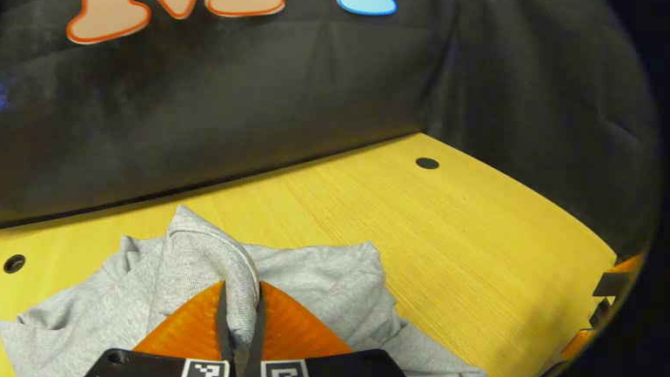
what is distance of the surface at column 264, row 130 to the camera
Give it in centimetres.
From where the picture was taken, the surface at column 264, row 130 is about 46.8cm away.

Work out how far the surface at column 253, row 181 is from the camera's viewpoint. Give it in centimetres.
The surface at column 253, row 181 has a depth from the camera of 51.5cm.

If I drew a straight line from the surface at column 264, row 130 to the surface at column 281, row 261, how long would it be in centimetres?
The Euclidean distance from the surface at column 264, row 130 to the surface at column 281, row 261 measures 27.3cm.

I'd like to know how much farther the surface at column 83, row 203 is than the surface at column 117, row 1 from where the camera is. Give it in centimetres.
The camera's distance to the surface at column 83, row 203 is greater than its distance to the surface at column 117, row 1 by 14.2cm.

Find the distance between the surface at column 281, row 261 and the camera. Give it in centimetres.
The camera depth at the surface at column 281, row 261 is 31.1cm.

